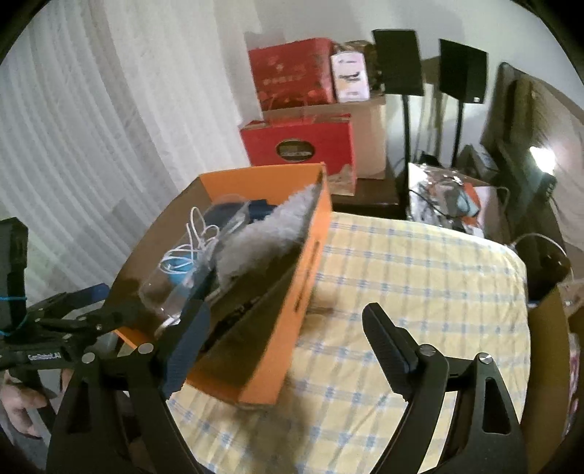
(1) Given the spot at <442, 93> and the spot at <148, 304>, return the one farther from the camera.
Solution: Of the two, the spot at <442, 93> and the spot at <148, 304>, the farther is the spot at <442, 93>.
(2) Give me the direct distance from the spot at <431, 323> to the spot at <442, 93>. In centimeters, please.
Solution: Measured point to point, the spot at <431, 323> and the spot at <442, 93> are 95.5 cm apart.
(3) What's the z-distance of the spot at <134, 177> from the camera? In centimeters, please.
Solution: The distance between the lens and the spot at <134, 177> is 38.0 cm.
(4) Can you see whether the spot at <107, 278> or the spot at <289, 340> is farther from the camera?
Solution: Looking at the spot at <107, 278> and the spot at <289, 340>, the one further back is the spot at <107, 278>.
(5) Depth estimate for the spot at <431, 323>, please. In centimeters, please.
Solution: From the viewpoint of this photo, the spot at <431, 323> is 21.6 cm away.
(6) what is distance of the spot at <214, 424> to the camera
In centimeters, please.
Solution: From the lens, the spot at <214, 424> is about 18.5 cm away.
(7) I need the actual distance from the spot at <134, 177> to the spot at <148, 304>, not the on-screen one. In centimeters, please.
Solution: Taking depth into account, the spot at <134, 177> and the spot at <148, 304> are 30.5 cm apart.
